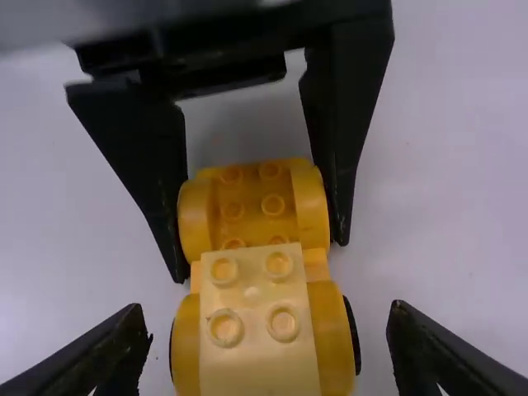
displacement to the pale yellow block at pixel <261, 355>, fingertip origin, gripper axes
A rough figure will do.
0 cm to the left / 0 cm down / 1 cm back
